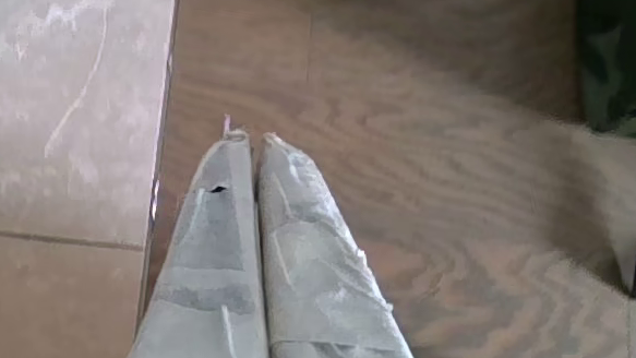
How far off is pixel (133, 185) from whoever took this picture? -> 62.1cm
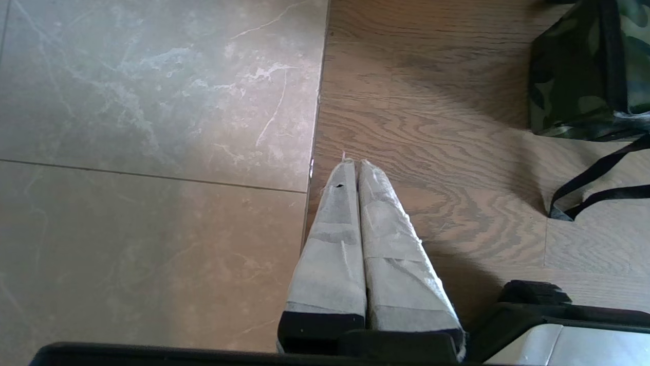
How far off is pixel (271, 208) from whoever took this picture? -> 59.5cm
